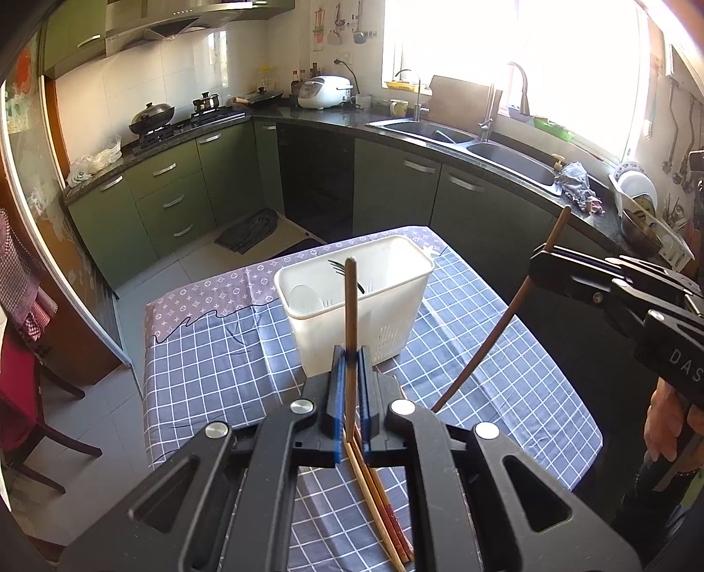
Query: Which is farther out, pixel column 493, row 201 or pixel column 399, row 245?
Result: pixel column 493, row 201
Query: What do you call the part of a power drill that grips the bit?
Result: The chuck
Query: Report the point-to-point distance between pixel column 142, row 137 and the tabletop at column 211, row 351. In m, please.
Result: 1.698m
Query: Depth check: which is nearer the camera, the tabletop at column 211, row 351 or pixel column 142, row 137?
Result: the tabletop at column 211, row 351
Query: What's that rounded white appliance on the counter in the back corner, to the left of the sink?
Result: A rice cooker
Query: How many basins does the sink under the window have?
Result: The sink has two basins.
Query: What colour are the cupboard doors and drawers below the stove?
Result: They are dark green.
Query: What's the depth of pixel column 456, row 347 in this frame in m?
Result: 0.360m
